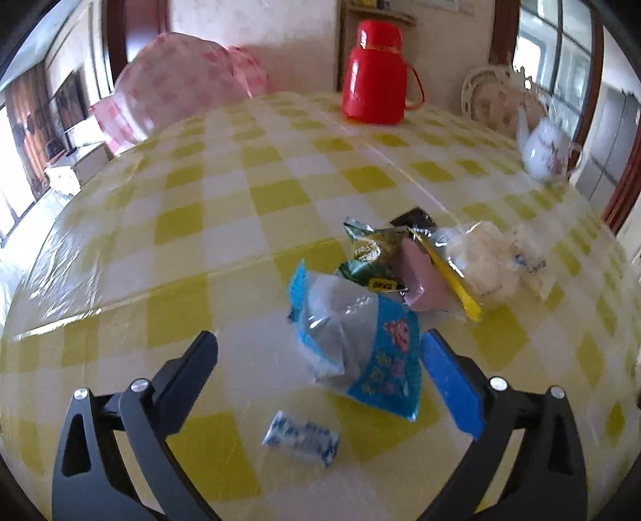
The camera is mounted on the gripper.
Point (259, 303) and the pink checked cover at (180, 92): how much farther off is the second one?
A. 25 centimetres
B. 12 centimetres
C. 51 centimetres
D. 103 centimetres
C. 51 centimetres
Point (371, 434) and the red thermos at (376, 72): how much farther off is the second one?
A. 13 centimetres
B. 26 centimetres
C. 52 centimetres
B. 26 centimetres
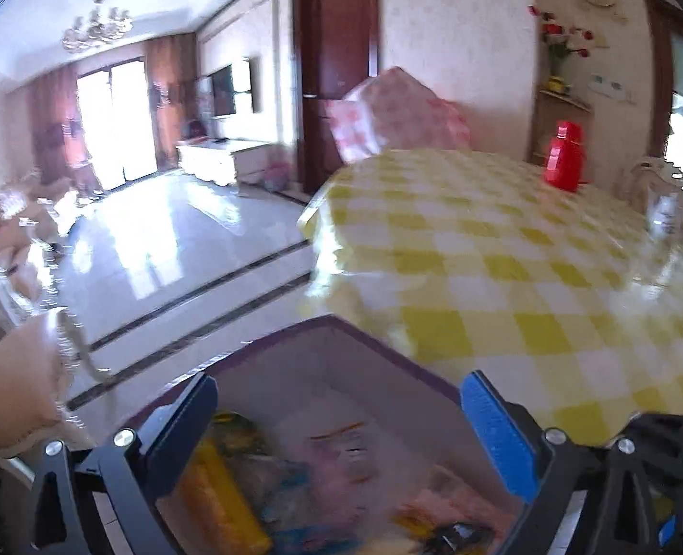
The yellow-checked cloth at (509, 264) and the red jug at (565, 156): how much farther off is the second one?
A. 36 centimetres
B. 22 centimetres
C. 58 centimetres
A. 36 centimetres
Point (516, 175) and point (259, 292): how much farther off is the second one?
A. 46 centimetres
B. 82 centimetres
B. 82 centimetres
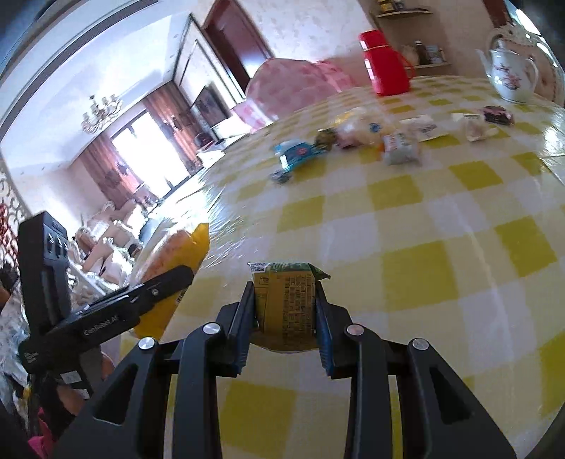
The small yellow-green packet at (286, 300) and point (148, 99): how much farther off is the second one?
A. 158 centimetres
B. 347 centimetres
B. 347 centimetres
